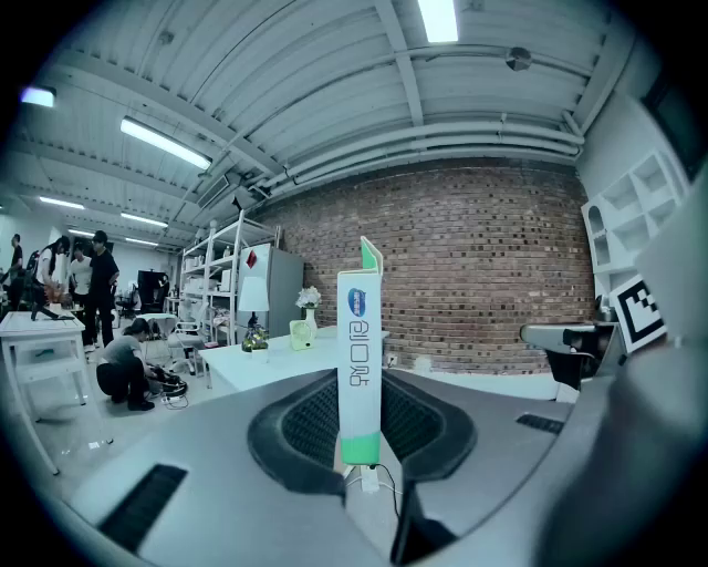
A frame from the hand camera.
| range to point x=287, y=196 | 234 cm |
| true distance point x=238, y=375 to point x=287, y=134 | 246 cm |
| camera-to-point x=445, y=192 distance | 145 cm |
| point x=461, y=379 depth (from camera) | 125 cm |
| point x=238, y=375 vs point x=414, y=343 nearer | Point x=238, y=375 |
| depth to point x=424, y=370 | 143 cm |
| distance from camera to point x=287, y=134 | 156 cm |
